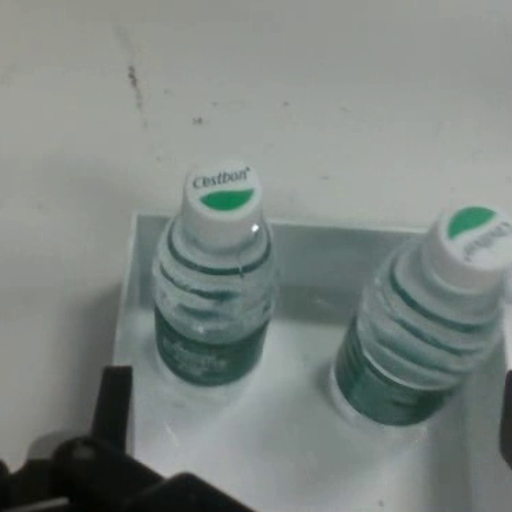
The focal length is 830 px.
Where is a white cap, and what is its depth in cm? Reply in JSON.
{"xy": [472, 242], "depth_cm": 31.9}
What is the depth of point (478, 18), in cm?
63.1
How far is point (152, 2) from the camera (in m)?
0.645
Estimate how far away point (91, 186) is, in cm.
56.0
